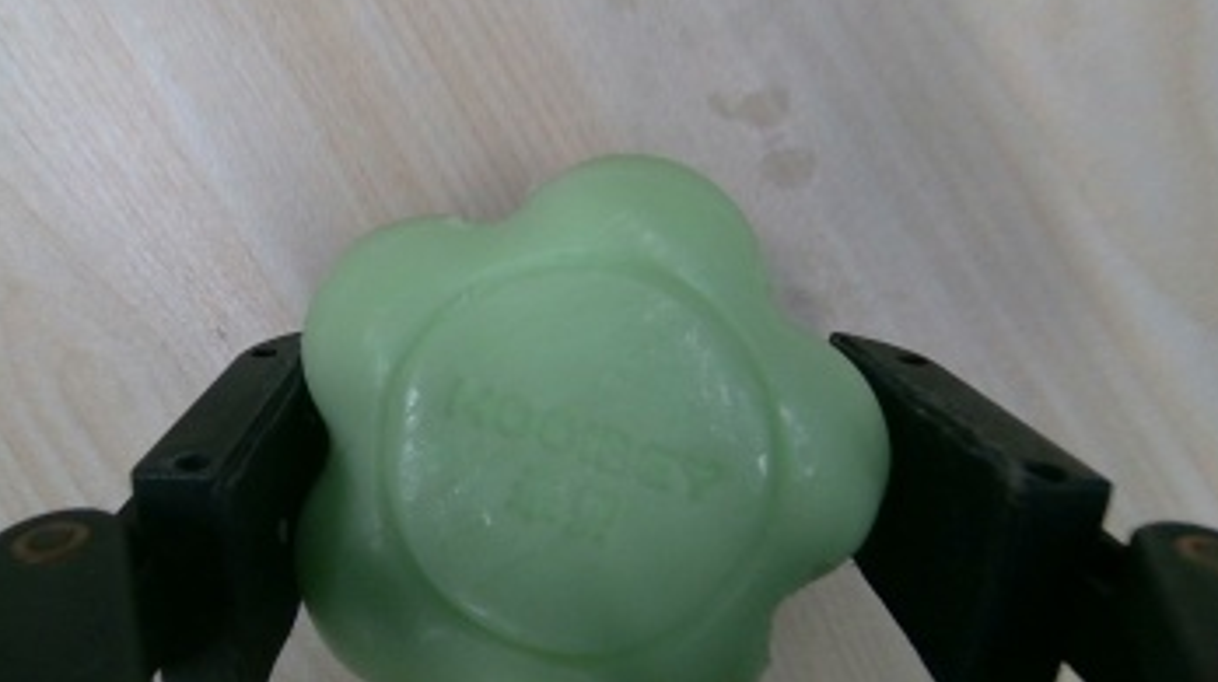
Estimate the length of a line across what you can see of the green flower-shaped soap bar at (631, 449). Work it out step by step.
Actual size: about 5.4 cm
Edge pixels: (334, 439), (883, 458)
Apparent size = sqrt((883 - 334)^2 + (458 - 439)^2) = 549 px
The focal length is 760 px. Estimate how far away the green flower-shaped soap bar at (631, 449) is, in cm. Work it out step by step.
Depth = focal length * actual size / apparent size = 760 * 5.4 / 549 = 7.5 cm
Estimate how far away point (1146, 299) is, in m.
0.123
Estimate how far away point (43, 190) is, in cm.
11.8
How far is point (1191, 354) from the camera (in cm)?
12.4
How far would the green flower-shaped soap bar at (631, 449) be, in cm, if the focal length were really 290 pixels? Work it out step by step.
Depth = focal length * actual size / apparent size = 290 * 5.4 / 549 = 2.9 cm
